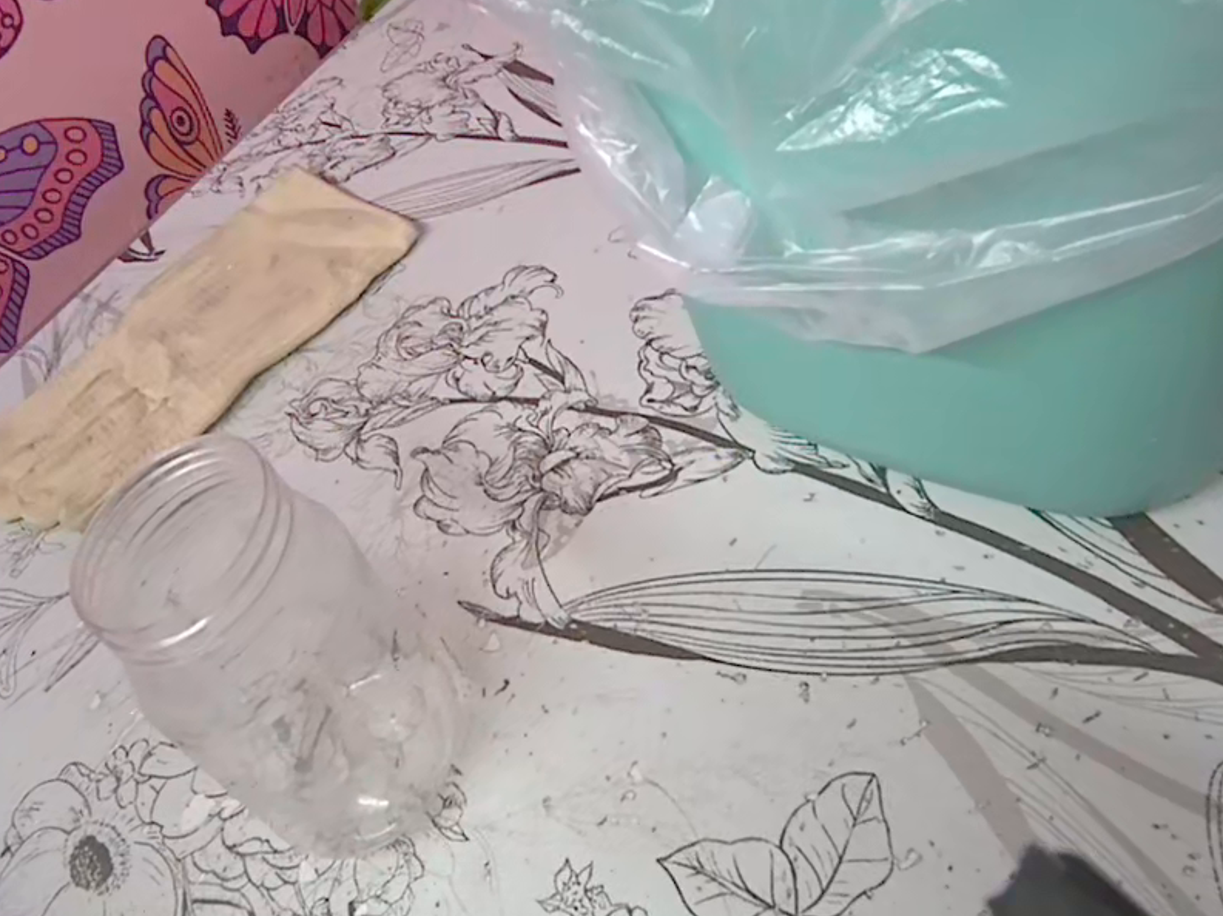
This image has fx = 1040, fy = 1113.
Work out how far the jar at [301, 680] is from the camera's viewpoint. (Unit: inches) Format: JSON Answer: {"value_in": 11.3}
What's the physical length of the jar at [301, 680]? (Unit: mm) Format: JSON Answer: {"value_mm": 133}
